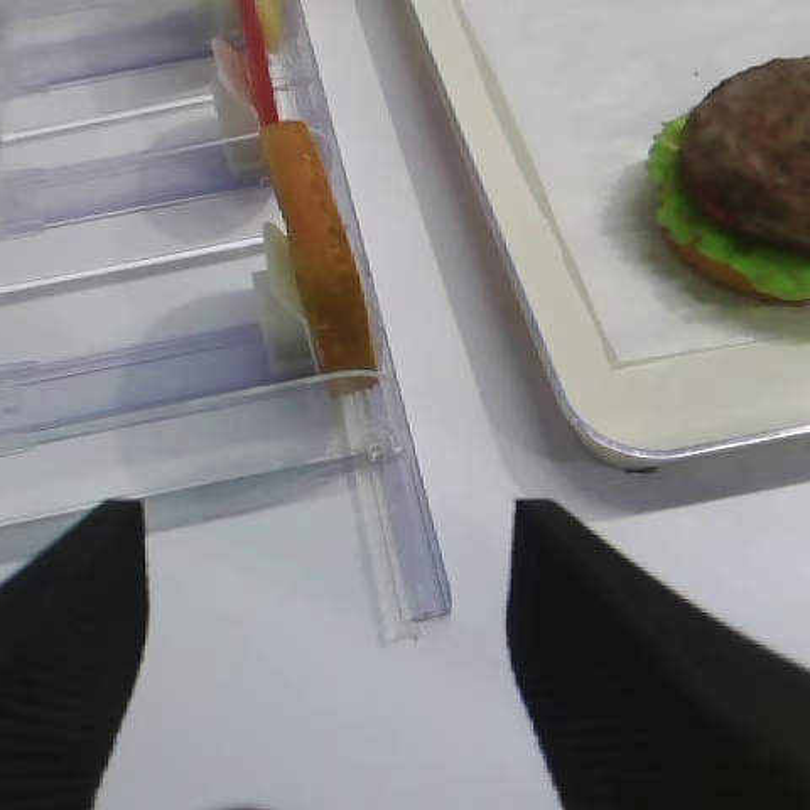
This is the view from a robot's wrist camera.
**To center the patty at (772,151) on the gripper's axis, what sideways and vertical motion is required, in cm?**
17.0 to the right, then 3.1 up

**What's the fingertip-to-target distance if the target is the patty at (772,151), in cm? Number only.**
27.9

